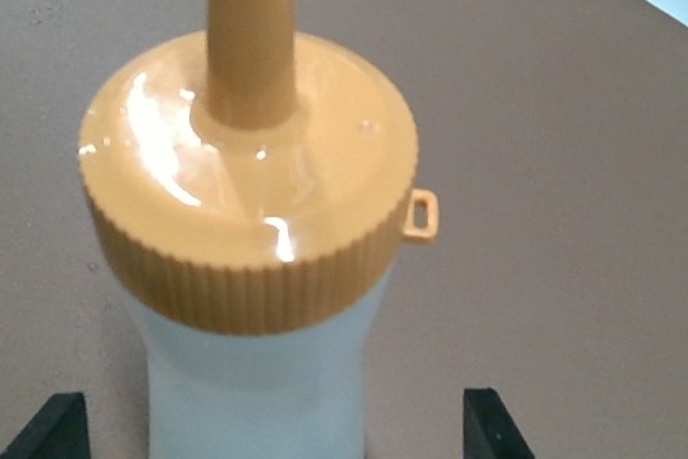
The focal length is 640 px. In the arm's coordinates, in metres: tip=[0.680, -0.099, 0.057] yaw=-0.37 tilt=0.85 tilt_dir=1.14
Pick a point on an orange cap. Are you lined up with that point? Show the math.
Orange cap: pixel (247, 155)
Where the gripper would land, going straight down: (277, 398)
Gap right in the image ≈ -0.007 m
Gap up in the image ≈ -0.003 m
Image right, in the arm's axes = (cos(yaw), sin(yaw)) = (cos(-0.37), sin(-0.37)) = (0.932, -0.362)
Image up, in the arm's axes = (-sin(yaw), cos(yaw)) = (0.362, 0.932)
Move = gap right × image right + gap up × image up = -0.007 × (0.932, -0.362) + (-0.003) × (0.362, 0.932) = (-0.008, 0.000) m
New position = tip + move = (0.680, -0.099) + (-0.008, 0.000) = (0.672, -0.099) m
Length of the move = √((-0.008)² + 0.000²) = 0.008 m
Lined up (within 0.02 m)? 0.008 < 0.02, so yes
